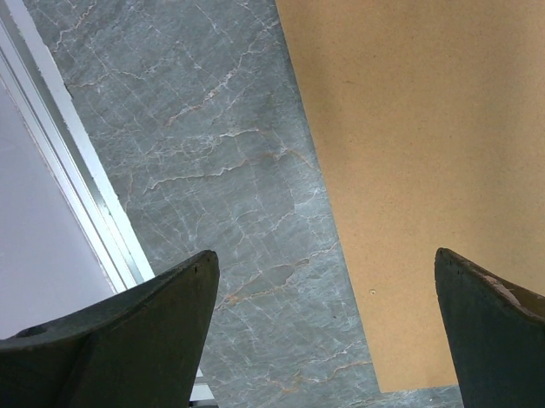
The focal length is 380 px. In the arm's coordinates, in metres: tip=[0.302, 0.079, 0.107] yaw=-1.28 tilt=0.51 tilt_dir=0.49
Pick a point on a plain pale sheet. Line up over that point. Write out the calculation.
Plain pale sheet: pixel (498, 110)
Spot straight below the gripper: (342, 182)
Error right in the image: about 0.089 m
Error up in the image: about 0.045 m
Image right, in the arm's axes = (cos(yaw), sin(yaw)) = (cos(-1.28), sin(-1.28)) = (0.287, -0.958)
Image up, in the arm's axes = (-sin(yaw), cos(yaw)) = (0.958, 0.287)
Move = error right * image right + error up * image up = 0.089 * (0.287, -0.958) + 0.045 * (0.958, 0.287) = (0.069, -0.072) m
Goal = tip + move = (0.302, 0.079) + (0.069, -0.072) = (0.371, 0.007) m
Length of the move = sqrt(0.069^2 + (-0.072)^2) = 0.100 m
Lined up before moving (within 0.02 m)? 0.100 >= 0.02, so no
